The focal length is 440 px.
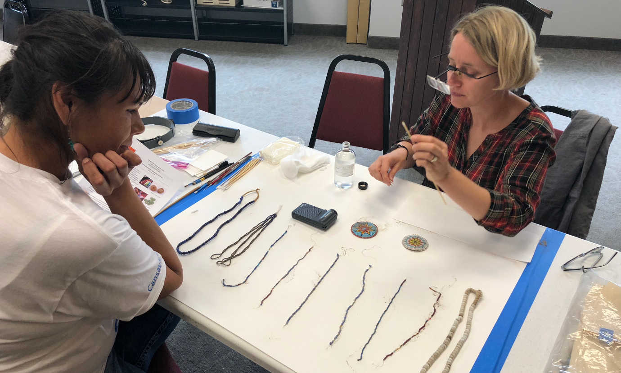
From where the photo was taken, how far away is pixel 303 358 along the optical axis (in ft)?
3.18

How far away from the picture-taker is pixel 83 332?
3.25ft

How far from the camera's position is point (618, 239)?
8.28 feet

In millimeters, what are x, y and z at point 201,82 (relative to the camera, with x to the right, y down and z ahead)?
(-558, -530, 2240)

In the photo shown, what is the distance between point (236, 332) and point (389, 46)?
4501 mm

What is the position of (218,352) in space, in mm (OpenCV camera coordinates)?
(-394, 710, 1876)

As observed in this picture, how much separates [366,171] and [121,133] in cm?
90

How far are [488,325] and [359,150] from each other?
7.73ft

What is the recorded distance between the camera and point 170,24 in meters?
5.43

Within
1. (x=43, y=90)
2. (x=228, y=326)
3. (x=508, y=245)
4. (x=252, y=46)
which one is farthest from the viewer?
(x=252, y=46)

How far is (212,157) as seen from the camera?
166 cm

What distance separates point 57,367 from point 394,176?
110 cm

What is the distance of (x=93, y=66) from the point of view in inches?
33.0

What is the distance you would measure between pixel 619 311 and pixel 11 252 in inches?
51.5

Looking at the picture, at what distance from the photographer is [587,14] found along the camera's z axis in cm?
463

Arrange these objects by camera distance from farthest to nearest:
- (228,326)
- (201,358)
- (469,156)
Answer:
1. (201,358)
2. (469,156)
3. (228,326)

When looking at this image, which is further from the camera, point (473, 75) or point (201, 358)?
point (201, 358)

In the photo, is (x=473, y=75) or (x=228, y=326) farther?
(x=473, y=75)

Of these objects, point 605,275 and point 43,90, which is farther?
point 605,275

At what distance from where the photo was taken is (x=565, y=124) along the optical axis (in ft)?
11.6

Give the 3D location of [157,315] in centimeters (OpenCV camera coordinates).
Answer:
(-45, 38, 130)

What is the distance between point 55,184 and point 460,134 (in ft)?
4.17

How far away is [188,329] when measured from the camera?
77.9 inches
